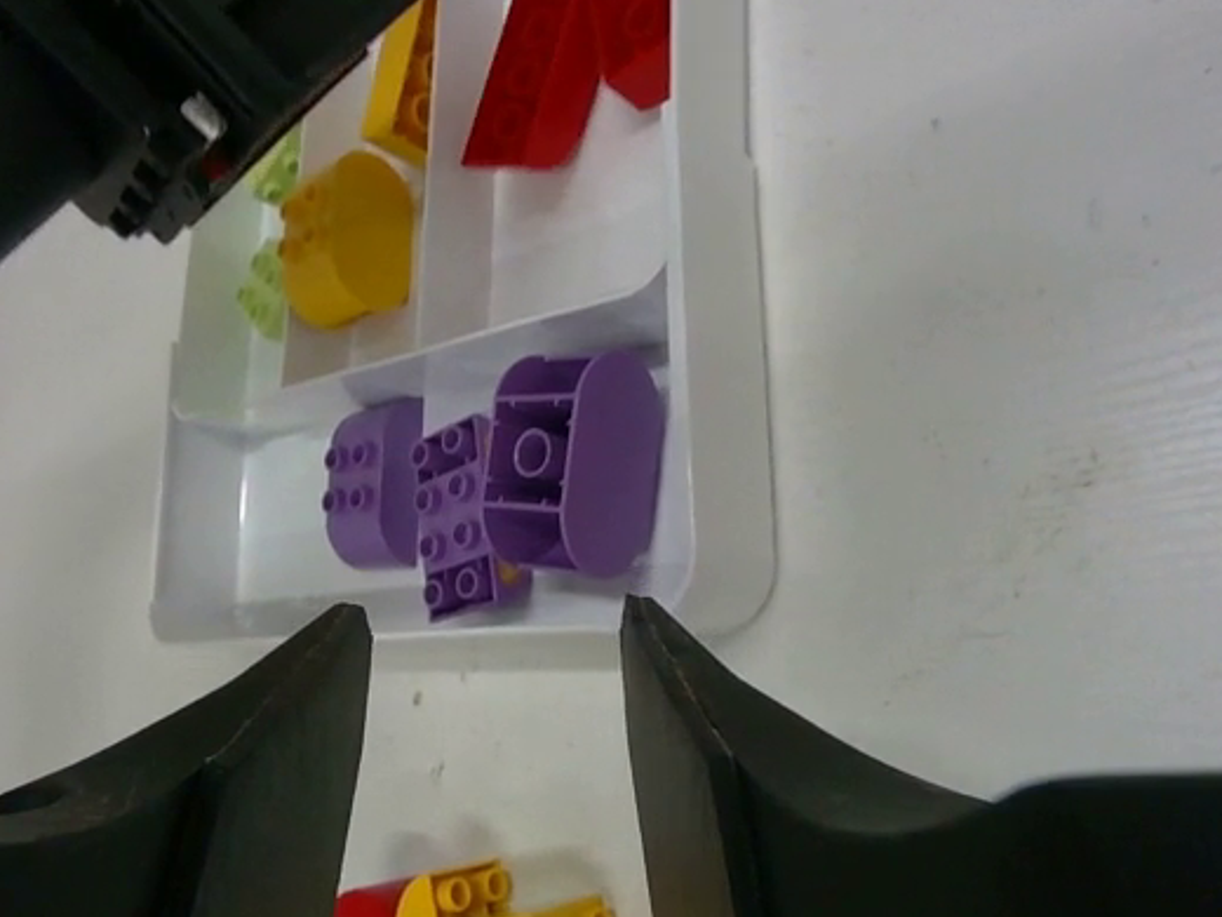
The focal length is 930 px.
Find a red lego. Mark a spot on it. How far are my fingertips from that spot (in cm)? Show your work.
Where the fingertips would meet: pixel (493, 620), depth ≈ 14.9 cm
Red lego: pixel (546, 69), depth ≈ 29.7 cm
Ahead = object depth - fingertip depth = 29.7 - 14.9 = 14.8 cm
Right of the fingertips ≈ 1.2 cm
Down from the fingertips ≈ -15.7 cm
Total distance = √(ahead² + right² + down²) = √(14.8² + 1.2² + (-15.7)²) = 21.6 cm
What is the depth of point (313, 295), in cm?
34.4
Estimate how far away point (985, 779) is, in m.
0.21
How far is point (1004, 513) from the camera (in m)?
0.21
